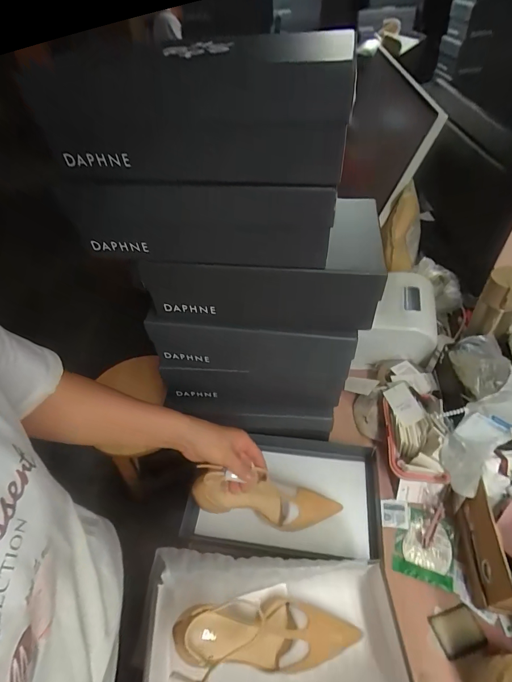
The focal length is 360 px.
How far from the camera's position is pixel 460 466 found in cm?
50.4

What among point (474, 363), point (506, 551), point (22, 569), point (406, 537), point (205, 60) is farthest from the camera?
point (474, 363)

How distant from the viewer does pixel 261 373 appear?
560 millimetres

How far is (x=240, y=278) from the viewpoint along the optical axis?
43.5cm

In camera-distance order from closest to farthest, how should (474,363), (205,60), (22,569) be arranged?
(22,569) < (205,60) < (474,363)

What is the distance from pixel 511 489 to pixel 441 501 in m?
0.10

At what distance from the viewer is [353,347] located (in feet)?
1.58

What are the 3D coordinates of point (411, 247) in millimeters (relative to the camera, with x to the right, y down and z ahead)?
(360, -218, 833)

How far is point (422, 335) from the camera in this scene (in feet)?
2.23

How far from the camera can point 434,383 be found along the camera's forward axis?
697 millimetres

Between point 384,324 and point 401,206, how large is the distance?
0.25 metres

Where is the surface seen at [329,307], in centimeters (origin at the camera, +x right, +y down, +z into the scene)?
(9.3, -4.2, 45.4)

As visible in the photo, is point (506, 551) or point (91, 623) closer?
point (91, 623)

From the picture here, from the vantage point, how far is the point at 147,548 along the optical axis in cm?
77.0

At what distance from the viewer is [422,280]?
2.471ft

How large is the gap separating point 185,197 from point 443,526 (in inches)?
23.35

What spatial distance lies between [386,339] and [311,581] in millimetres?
434

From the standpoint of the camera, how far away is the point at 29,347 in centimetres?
36.3

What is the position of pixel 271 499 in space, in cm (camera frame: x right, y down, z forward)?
(2.4, 24.9, 56.3)

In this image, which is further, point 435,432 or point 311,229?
point 435,432

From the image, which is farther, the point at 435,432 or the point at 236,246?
the point at 435,432

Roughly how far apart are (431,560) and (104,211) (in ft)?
2.12

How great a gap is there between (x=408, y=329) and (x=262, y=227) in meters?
0.41
